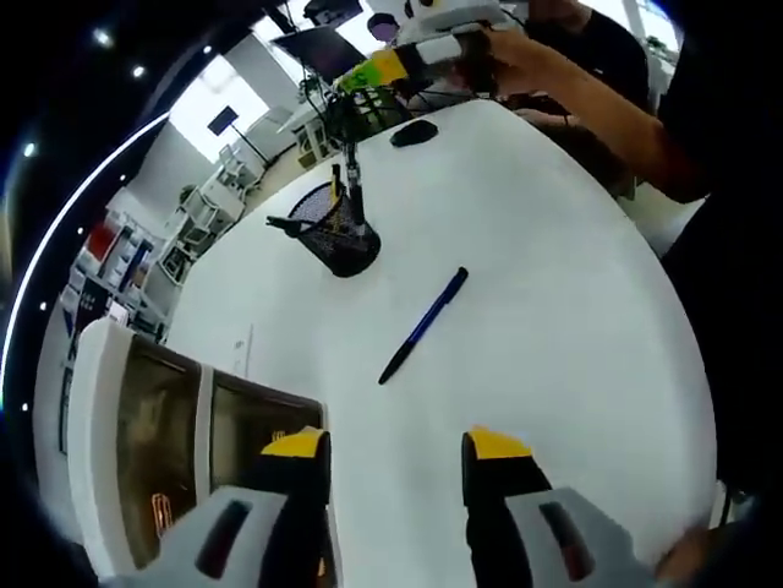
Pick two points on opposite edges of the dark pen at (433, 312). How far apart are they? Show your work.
Physical span ≈ 14.5 cm
Edges: (380, 384), (466, 269)
Span in the image = sqrt((466 - 380)^2 + (384 - 269)^2) = 144 px
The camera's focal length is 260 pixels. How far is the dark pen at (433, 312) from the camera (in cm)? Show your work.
Depth = focal length * physical span / span in the image = 260 * 14.5 / 144 = 26.2 cm
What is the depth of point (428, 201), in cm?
33.8
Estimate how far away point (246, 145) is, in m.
3.25
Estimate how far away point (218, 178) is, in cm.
292.6
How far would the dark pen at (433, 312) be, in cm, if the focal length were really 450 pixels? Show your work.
Depth = focal length * physical span / span in the image = 450 * 14.5 / 144 = 45.3 cm
